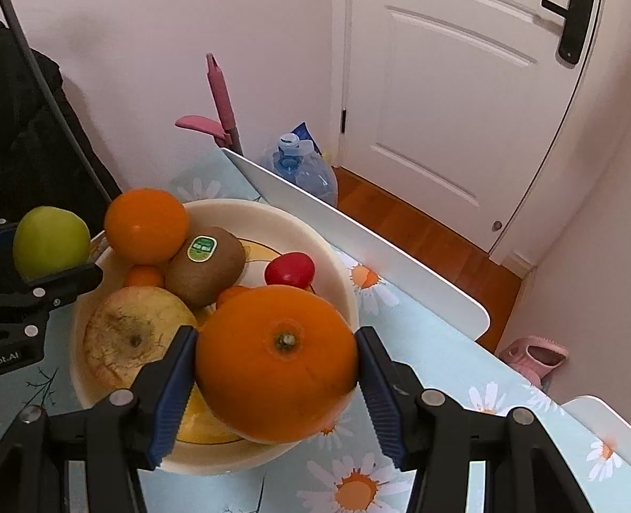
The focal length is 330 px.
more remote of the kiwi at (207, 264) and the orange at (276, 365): the kiwi
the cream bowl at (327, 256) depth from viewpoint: 0.22 m
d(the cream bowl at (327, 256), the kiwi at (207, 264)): 0.08 m
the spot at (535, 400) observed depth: 0.19 m
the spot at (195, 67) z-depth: 0.65 m
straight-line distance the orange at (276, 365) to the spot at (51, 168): 0.50 m
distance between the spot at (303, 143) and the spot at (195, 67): 0.35 m
